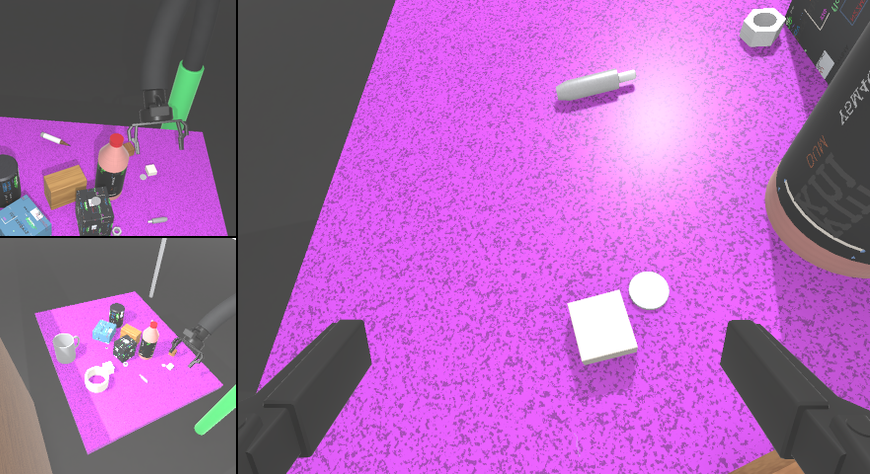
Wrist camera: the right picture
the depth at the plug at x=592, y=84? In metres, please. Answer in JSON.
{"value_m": 0.222}
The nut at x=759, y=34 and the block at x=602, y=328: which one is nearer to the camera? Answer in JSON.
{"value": "block"}
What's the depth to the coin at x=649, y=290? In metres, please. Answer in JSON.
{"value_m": 0.174}
